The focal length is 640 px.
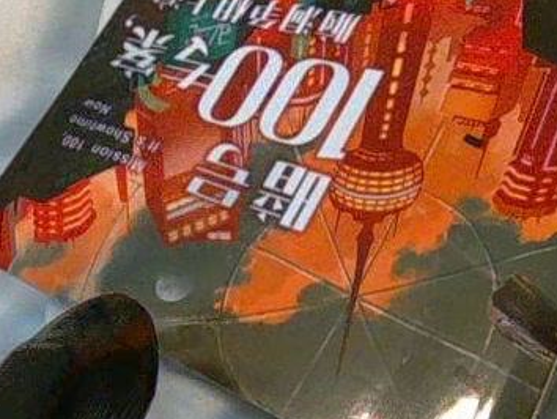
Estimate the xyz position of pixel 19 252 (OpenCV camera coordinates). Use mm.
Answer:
(-62, 11, 157)

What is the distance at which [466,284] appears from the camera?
0.374 ft

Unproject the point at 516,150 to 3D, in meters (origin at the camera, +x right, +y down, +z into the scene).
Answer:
(0.046, -0.011, 0.123)

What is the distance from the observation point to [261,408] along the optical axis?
0.117 meters

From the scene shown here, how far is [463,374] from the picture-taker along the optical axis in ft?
0.349

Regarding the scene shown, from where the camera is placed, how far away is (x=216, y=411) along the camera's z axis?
0.121 metres

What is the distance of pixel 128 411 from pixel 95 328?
1.4cm

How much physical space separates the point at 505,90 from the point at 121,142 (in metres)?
0.091

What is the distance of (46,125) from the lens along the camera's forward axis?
0.578ft

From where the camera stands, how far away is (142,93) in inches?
6.63

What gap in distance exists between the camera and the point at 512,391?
0.103 m

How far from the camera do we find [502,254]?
11.4cm

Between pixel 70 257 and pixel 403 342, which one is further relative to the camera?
pixel 70 257

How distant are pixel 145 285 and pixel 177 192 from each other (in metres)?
0.023

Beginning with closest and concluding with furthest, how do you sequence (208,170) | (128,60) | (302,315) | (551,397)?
(551,397) → (302,315) → (208,170) → (128,60)

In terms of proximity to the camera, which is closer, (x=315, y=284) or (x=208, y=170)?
(x=315, y=284)

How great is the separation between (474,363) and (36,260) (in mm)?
103

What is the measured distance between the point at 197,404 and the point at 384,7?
9.9cm

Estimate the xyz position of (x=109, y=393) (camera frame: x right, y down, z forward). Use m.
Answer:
(-0.022, 0.024, 0.081)

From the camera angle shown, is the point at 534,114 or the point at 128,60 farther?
the point at 128,60

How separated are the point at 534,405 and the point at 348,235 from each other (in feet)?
0.154

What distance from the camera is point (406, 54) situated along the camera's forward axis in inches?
5.67

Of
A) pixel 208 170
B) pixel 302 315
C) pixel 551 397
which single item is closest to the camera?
pixel 551 397
